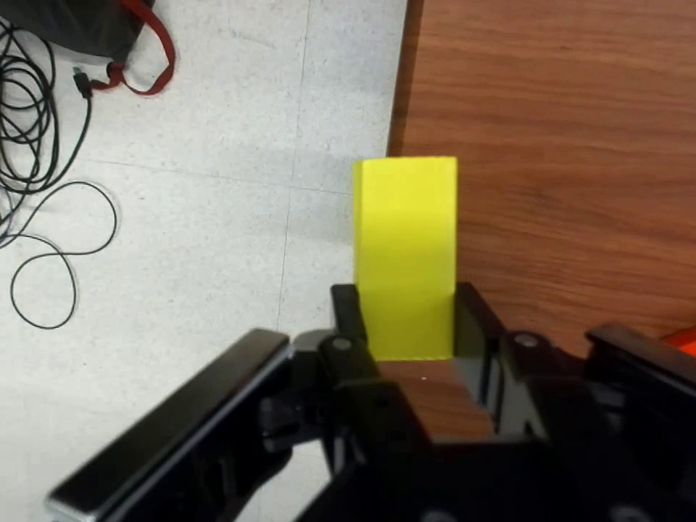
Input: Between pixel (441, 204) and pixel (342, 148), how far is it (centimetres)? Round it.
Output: approx. 90 cm
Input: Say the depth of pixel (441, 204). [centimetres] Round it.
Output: approx. 16 cm
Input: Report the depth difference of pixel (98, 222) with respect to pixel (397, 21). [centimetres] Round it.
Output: approx. 16 cm
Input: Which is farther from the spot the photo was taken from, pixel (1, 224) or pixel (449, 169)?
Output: pixel (1, 224)
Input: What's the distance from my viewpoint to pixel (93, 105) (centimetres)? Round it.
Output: approx. 106 cm
